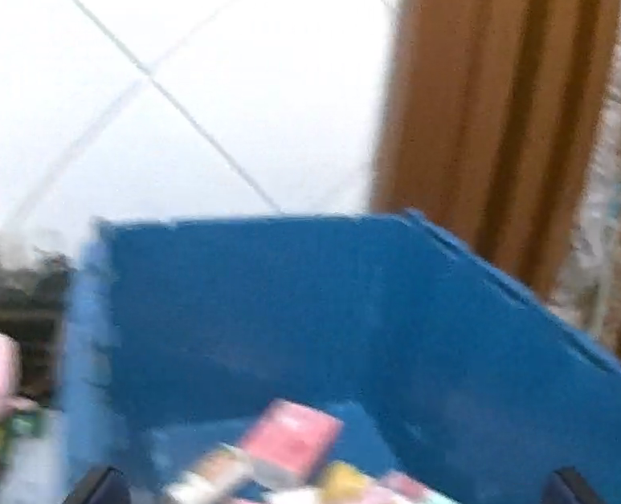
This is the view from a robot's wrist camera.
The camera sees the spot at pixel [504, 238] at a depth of 97.5 centimetres.
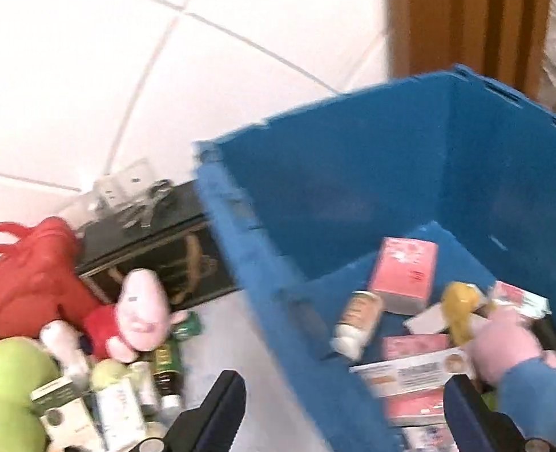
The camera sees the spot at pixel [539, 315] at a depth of 36.3 centimetres.
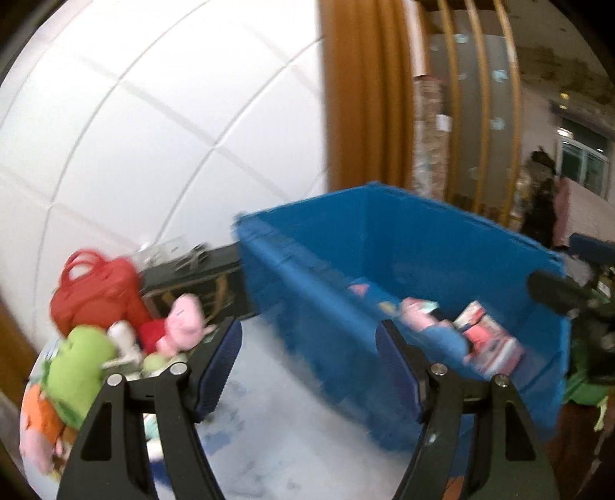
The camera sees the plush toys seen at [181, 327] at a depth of 42.7 centimetres.
